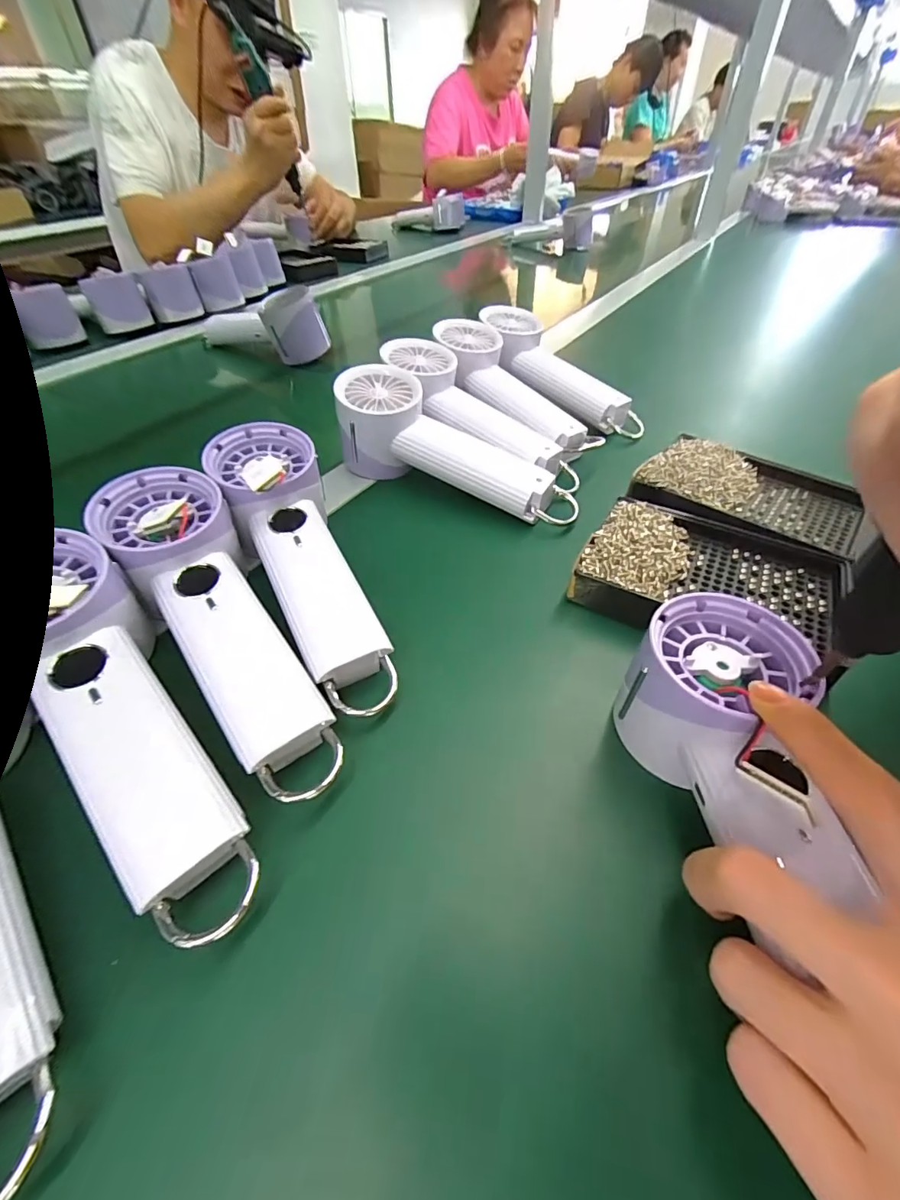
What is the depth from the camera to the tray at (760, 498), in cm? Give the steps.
Edges: (643, 462), (862, 527)
Real size across the line of sight ~ 15.6 cm
Size in the image = sqrt((862 - 643)**2 + (527 - 462)**2) = 228 px
Focal length ~ 480 px
Depth = focal length * real size / size in the image = 480 * 15.6 / 228 = 32.8 cm
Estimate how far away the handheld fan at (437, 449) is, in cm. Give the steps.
Edges: (340, 437), (577, 503)
Real size across the line of sight ~ 18.1 cm
Size in the image = sqrt((577 - 340)**2 + (503 - 437)**2) = 246 px
Depth = focal length * real size / size in the image = 480 * 18.1 / 246 = 35.3 cm
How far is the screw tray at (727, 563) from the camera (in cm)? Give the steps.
Edges: (576, 555), (831, 630)
Real size across the line of sight ~ 15.3 cm
Size in the image = sqrt((831 - 576)**2 + (630 - 555)**2) = 266 px
Depth = focal length * real size / size in the image = 480 * 15.3 / 266 = 27.6 cm
